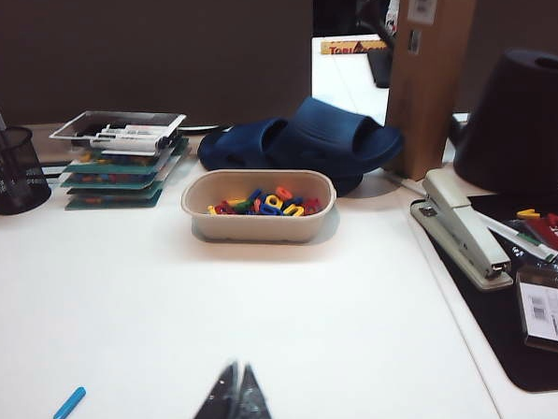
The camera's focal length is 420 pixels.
What is the depth value of point (205,234) (cm)? Number only.
53.1

Camera-to-point (59,193) range (cm)? Number only.
65.2

Estimate depth: point (44,15). Measure in cm. Number only.
66.4

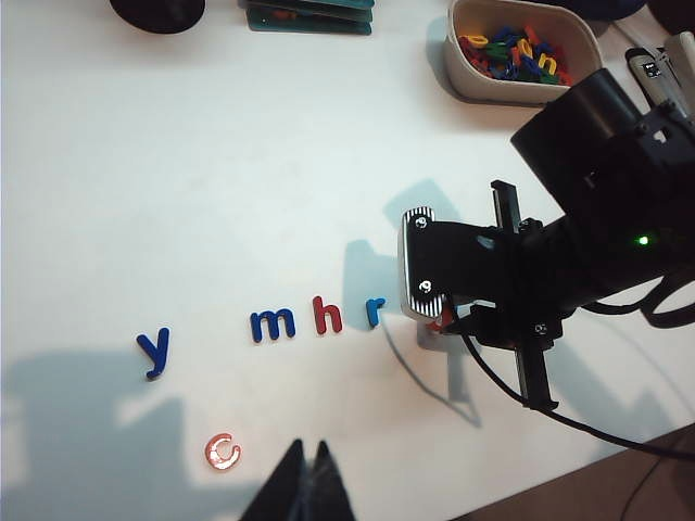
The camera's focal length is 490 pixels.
What is the depth value of point (212,112) (cm)? Number only.
44.5

Camera-to-point (405,361) range (cm)? Number only.
42.1

Estimate depth: point (597,179). Measure in cm. Number only.
25.4

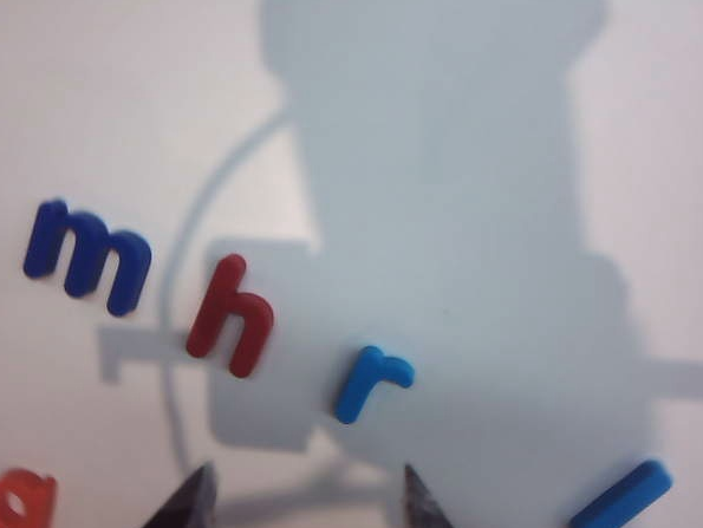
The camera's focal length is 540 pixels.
What is the depth value of point (170,225) (cm)? Number only.
15.4

Camera-to-point (86,248) range (cm)? Number only.
15.4

Estimate depth: point (246,131). Measure in cm. Number only.
14.5

